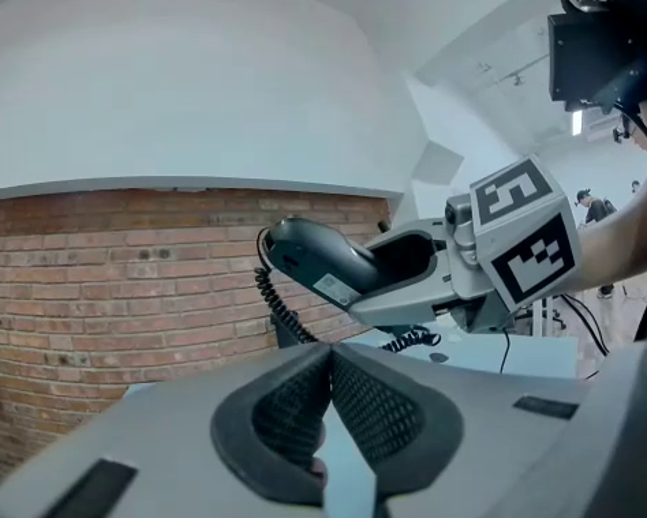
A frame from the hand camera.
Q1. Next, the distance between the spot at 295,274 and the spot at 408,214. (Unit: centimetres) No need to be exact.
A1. About 96cm

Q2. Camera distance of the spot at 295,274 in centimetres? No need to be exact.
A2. About 19cm

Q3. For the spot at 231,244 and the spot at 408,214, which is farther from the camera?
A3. The spot at 408,214

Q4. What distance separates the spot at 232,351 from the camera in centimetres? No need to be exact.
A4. About 68cm

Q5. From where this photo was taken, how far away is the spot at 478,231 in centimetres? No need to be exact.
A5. About 11cm

